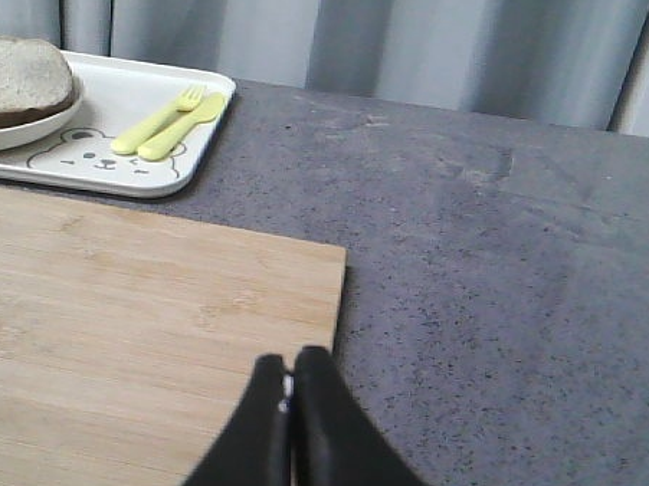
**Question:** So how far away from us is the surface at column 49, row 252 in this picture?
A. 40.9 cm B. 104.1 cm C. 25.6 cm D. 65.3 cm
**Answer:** A

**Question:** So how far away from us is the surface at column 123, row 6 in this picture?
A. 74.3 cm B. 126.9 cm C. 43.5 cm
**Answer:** A

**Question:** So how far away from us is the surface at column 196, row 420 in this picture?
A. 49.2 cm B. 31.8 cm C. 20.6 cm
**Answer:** B

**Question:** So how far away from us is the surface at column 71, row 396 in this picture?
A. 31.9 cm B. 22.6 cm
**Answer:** A

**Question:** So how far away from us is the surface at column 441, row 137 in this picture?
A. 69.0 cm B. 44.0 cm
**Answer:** A

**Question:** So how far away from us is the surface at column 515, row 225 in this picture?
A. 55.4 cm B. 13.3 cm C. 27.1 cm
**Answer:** A

